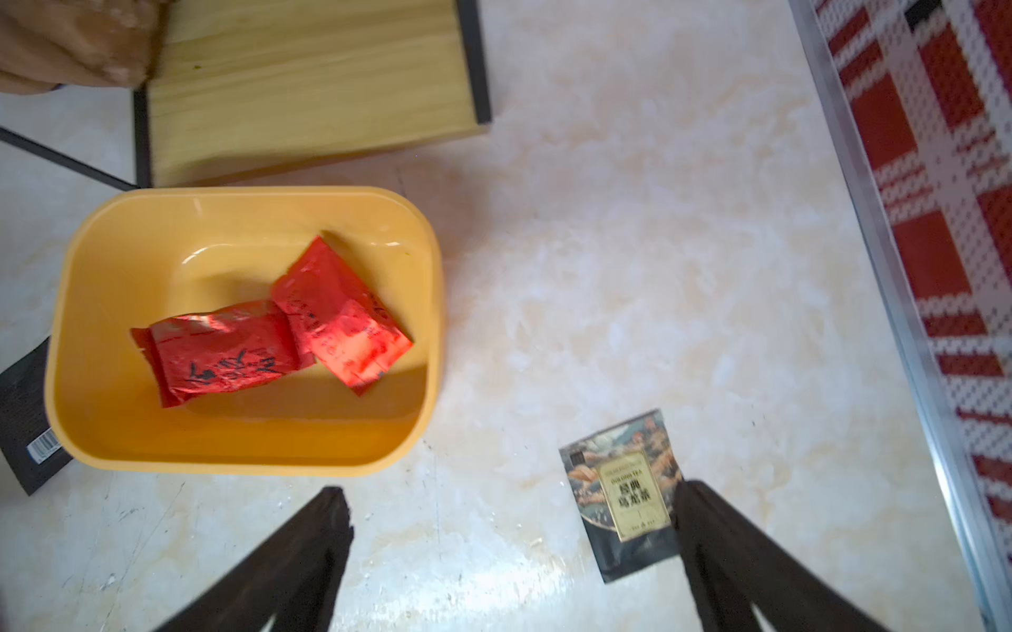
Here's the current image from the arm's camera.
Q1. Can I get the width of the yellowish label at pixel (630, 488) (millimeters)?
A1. 39 millimeters, roughly.

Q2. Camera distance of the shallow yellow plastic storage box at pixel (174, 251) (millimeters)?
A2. 279 millimeters from the camera.

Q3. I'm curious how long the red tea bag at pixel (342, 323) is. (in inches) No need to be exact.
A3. Maybe 4 inches.

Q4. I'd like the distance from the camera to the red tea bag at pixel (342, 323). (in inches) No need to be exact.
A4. The camera is 10 inches from the red tea bag at pixel (342, 323).

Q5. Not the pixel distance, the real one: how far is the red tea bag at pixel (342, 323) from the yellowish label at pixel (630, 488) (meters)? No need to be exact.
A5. It comes to 0.24 meters.

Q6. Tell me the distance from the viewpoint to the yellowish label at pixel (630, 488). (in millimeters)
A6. The depth is 261 millimeters.

